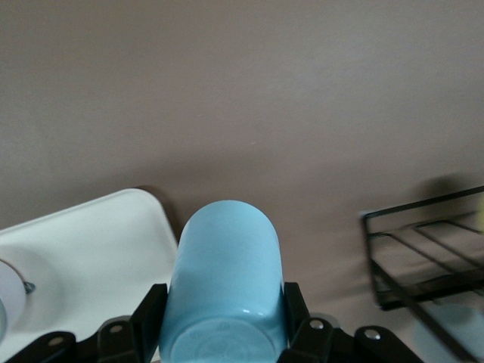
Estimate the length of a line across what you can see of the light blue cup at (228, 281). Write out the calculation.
Real size: about 5.4 cm
Endpoints: (172, 281), (282, 281)
Size in pixels = 282 - 172 = 110 px
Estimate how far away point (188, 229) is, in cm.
18.0
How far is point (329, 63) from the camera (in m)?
0.322
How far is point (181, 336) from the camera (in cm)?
11.4
